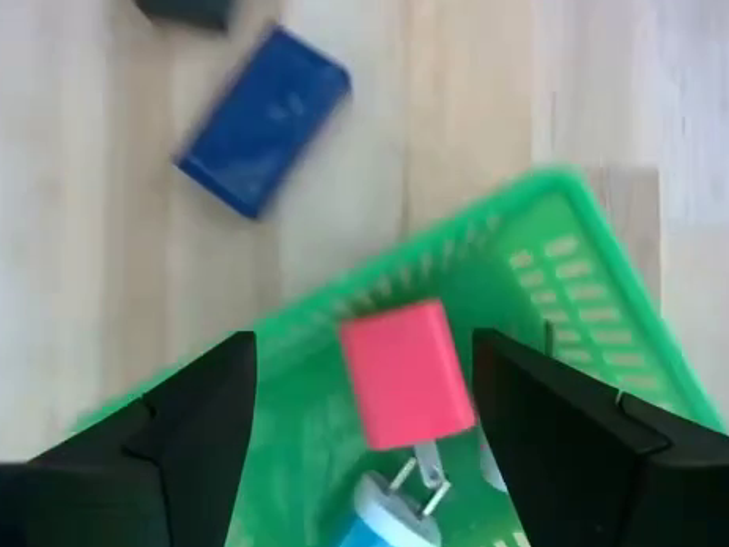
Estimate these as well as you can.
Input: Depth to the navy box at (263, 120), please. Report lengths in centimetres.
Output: 18 centimetres
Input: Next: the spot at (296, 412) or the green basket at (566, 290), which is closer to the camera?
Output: The green basket at (566, 290)
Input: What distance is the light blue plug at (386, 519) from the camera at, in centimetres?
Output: 17 centimetres
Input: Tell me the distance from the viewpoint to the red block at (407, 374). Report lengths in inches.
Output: 6 inches
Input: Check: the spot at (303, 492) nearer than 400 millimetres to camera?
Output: Yes
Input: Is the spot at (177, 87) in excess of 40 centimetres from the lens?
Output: No
